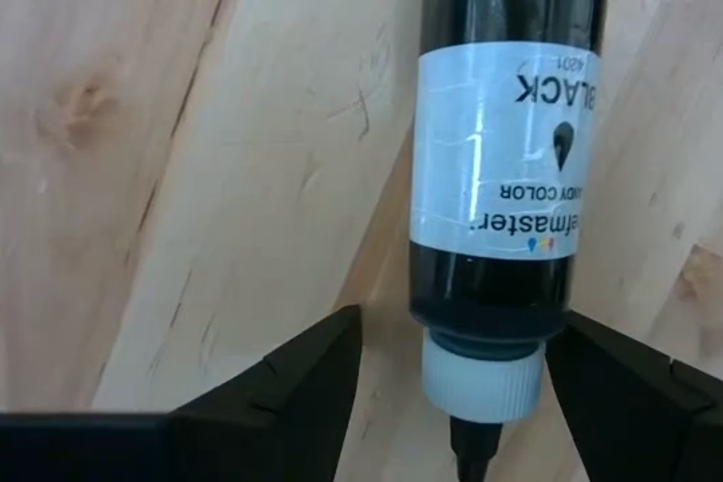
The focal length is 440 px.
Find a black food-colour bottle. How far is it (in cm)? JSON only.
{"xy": [509, 66], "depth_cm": 6.9}
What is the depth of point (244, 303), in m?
0.104
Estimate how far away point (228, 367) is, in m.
0.107
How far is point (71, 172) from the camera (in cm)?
9.0
